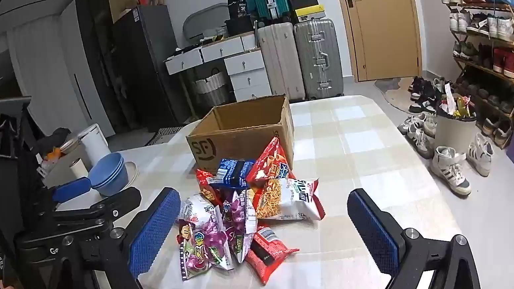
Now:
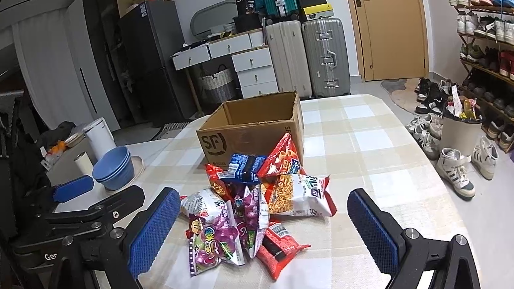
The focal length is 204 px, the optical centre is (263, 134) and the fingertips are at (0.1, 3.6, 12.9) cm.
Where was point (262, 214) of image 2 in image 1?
[250, 219]
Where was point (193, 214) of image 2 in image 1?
[183, 219]
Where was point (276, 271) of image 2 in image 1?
[265, 275]
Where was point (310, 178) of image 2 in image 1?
[298, 182]
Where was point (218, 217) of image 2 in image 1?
[207, 223]
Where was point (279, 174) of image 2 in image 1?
[268, 178]
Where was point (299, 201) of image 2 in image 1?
[287, 205]
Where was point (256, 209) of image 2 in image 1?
[243, 214]
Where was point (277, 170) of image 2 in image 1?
[266, 174]
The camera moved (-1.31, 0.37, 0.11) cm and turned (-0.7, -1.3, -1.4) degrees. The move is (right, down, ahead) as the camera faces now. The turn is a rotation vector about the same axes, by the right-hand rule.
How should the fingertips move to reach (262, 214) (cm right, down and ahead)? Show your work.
Same point in image 1: (250, 219)
Lens distortion: small
Corrected for the turn = (250, 219) rotated by (0.7, 1.3, 1.4) degrees = (253, 216)
Shift in x = 253 - 262 = -9 px, too small to triangulate
Depth ≈ 23.6 cm
Right of the camera ≈ -0.1 cm
Down from the camera ≈ 9.8 cm
From the fingertips = (right, down, depth) - fingertips = (-0.1, 9.8, 23.6) - (0.1, 3.6, 12.9) = (-0.2, 6.2, 10.7) cm
Between the fingers? no
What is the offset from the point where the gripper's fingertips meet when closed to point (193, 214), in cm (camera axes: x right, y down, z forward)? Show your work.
Same point in image 1: (183, 219)
Lens distortion: too large to triangulate
Depth ≈ 28.1 cm
Right of the camera ≈ -10.6 cm
Down from the camera ≈ 12.2 cm
From the fingertips = (right, down, depth) - fingertips = (-10.6, 12.2, 28.1) - (0.1, 3.6, 12.9) = (-10.7, 8.6, 15.2) cm
Between the fingers? no
